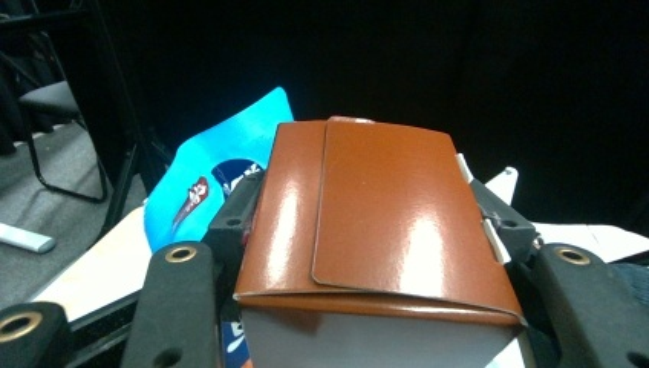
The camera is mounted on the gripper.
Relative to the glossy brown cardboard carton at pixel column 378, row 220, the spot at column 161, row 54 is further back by 1071 mm.
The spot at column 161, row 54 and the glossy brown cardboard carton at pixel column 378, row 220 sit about 1302 mm from each other.
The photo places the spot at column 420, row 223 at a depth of 78 mm.
